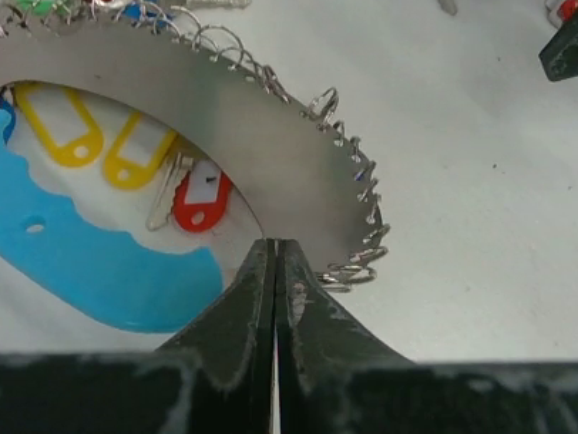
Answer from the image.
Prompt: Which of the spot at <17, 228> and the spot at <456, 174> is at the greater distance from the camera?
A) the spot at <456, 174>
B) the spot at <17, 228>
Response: A

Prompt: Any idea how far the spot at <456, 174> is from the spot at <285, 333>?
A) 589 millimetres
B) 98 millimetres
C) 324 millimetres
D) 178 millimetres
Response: D

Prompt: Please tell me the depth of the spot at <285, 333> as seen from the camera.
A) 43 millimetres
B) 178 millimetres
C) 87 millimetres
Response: C

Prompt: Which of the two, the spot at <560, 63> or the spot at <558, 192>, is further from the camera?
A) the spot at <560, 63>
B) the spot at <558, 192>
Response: B

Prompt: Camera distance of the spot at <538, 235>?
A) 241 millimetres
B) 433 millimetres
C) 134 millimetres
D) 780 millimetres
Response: A

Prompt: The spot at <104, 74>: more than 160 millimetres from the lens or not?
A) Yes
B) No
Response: A

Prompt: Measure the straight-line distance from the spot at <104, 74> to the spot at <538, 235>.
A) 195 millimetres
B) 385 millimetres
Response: A

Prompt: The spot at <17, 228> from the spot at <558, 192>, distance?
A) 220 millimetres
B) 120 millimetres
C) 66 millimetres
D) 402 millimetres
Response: A

